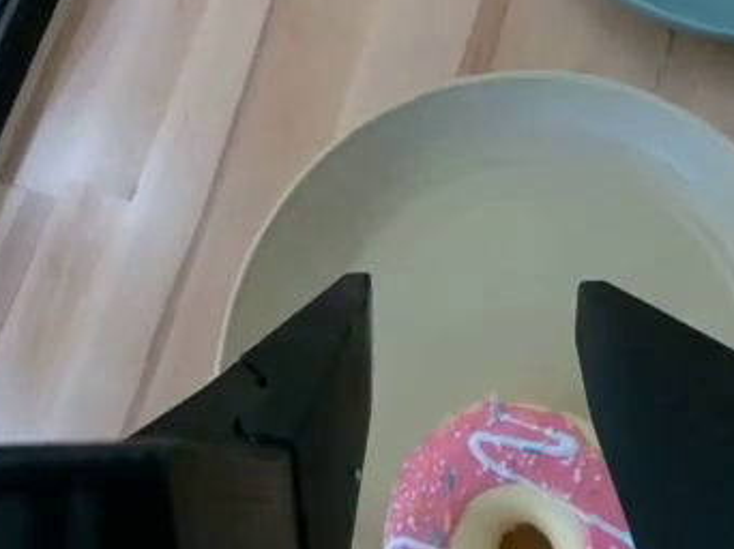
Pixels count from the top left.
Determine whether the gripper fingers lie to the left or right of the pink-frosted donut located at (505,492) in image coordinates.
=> Left
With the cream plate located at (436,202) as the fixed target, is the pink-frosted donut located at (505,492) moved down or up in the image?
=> Up
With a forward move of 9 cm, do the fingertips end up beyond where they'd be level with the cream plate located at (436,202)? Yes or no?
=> No
